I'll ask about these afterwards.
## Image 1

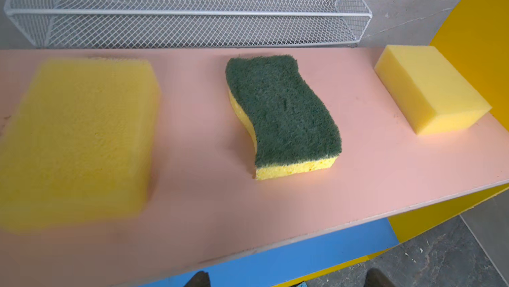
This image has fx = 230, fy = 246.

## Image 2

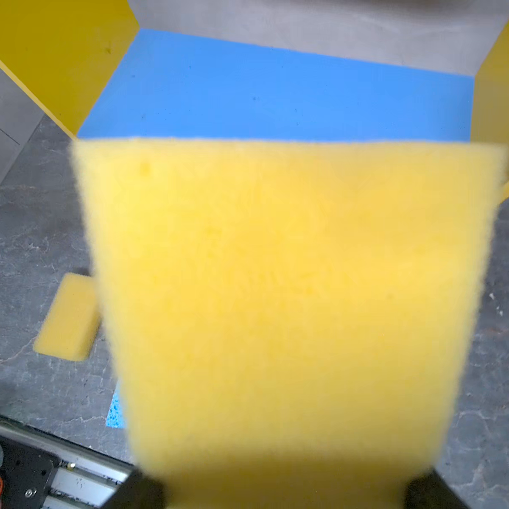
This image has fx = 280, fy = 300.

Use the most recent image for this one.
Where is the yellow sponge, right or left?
Left

